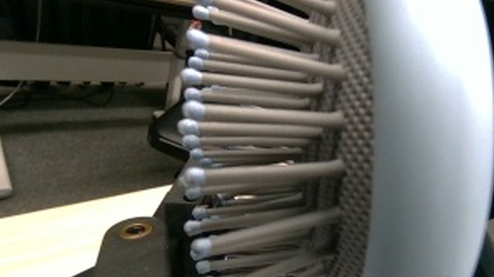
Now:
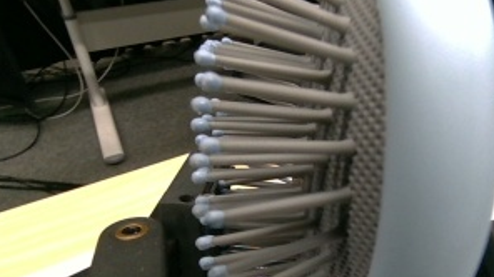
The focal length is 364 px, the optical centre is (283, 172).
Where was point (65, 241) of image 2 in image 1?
[13, 256]
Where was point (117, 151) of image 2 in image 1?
[4, 185]
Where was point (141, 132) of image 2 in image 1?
[34, 169]
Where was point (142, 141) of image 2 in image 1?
[35, 178]
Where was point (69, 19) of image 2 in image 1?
out of view
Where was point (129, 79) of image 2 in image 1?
[27, 112]
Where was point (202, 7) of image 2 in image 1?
[122, 59]
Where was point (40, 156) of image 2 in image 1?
out of view
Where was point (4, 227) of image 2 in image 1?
out of view
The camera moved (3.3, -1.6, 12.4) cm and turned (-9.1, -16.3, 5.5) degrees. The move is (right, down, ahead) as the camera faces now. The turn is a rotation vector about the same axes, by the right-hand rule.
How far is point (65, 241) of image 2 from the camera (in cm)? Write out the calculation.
In image 1: (13, 256)
Lens distortion: small
Without the rotation = (13, 256) rotated by (9.1, 16.3, -5.5) degrees = (158, 206)
Parallax in x = 158 - 65 = 93 px
Pixels from centre = 158 - 283 = -125 px
Depth = (focal length * move right - pixels from centre * move ahead) / parallax = (364 * 3.3 - (-125) * 12.4) / 93 = (1201.2 - (-1550)) / 93 = 2751.2 / 93 = 29.6 cm
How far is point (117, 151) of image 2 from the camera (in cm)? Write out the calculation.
In image 1: (4, 185)
Lens distortion: small
Without the rotation = (4, 185) rotated by (9.1, 16.3, -5.5) degrees = (141, 147)
Parallax in x = 141 - 117 = 24 px
Pixels from centre = 141 - 283 = -142 px
Depth = (focal length * move right - pixels from centre * move ahead) / parallax = (364 * 3.3 - (-142) * 12.4) / 24 = (1201.2 - (-1760.8)) / 24 = 2962 / 24 = 123.4 cm
